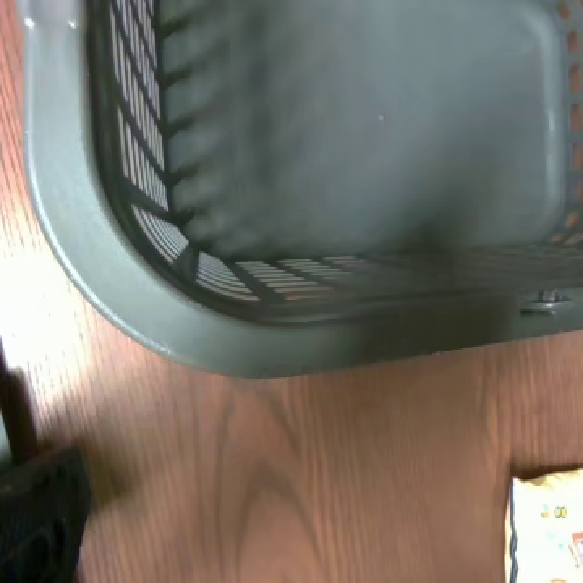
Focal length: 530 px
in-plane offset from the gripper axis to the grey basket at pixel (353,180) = right: 0.014 metres, down: 0.035 metres
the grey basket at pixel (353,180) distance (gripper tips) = 0.359 metres
